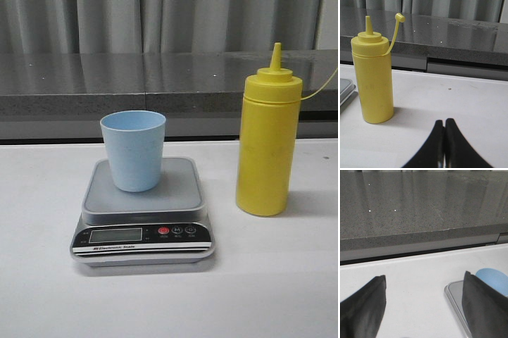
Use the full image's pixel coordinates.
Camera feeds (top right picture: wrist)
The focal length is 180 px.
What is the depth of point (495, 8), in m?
1.05
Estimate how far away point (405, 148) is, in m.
0.32
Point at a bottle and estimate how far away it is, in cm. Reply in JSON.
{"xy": [373, 84], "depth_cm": 32.1}
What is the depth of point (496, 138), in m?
0.36
